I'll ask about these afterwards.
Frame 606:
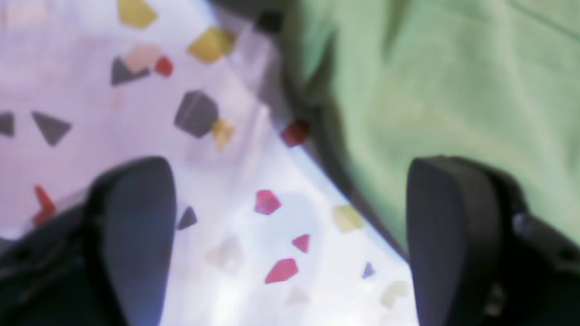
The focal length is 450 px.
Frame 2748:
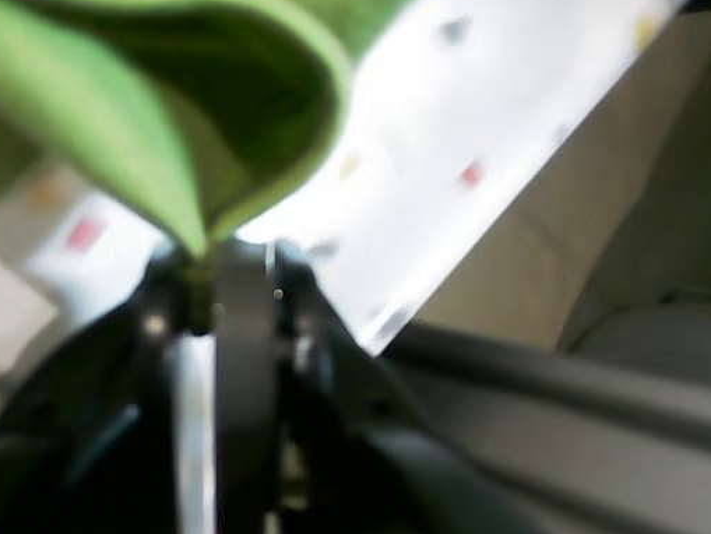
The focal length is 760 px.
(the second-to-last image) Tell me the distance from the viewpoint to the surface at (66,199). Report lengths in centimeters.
Its depth is about 13.1 cm.
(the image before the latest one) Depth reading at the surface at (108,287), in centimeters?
Approximately 8.0 cm.
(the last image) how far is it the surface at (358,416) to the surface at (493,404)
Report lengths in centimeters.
Just about 14.1 cm.
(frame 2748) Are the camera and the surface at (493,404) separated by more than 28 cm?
Nope
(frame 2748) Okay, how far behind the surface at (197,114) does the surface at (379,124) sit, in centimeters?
It's 5.1 cm deeper.
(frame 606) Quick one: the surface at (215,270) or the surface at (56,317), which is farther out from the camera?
The more distant is the surface at (215,270).
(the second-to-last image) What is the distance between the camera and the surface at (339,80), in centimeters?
About 15.1 cm from the camera.
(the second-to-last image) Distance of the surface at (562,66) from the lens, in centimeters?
Roughly 18.9 cm.
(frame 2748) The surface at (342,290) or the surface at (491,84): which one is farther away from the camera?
The surface at (491,84) is more distant.
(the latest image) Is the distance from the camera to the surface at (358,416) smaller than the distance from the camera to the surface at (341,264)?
Yep
